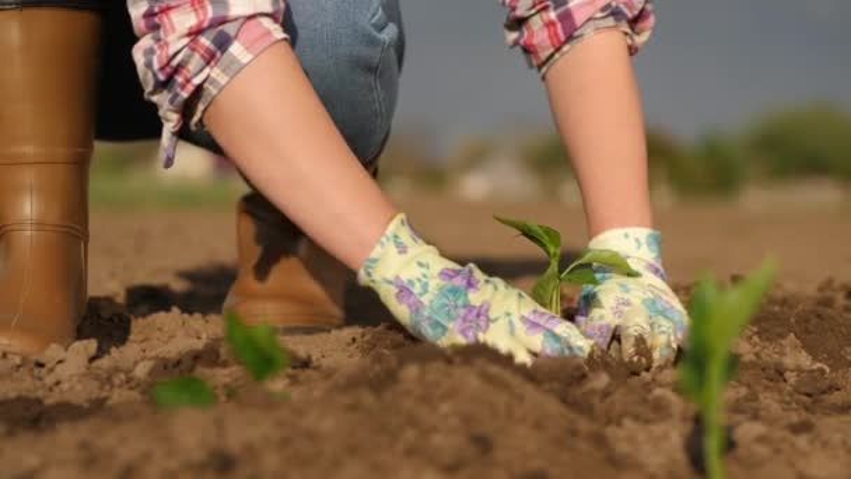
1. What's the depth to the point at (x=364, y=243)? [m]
roughly 1.40 meters
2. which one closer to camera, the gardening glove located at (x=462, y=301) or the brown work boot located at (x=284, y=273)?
the gardening glove
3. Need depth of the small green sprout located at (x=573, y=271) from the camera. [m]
roughly 1.56 meters
